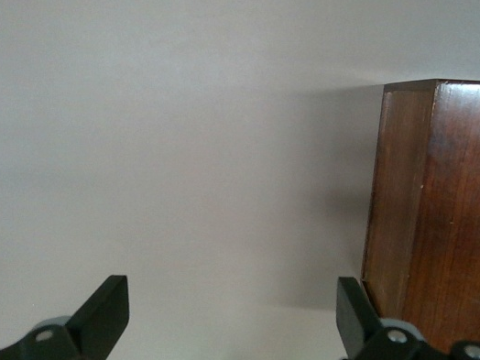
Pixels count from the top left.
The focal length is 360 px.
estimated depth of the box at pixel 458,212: 381mm.
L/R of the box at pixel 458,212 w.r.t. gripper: Right.
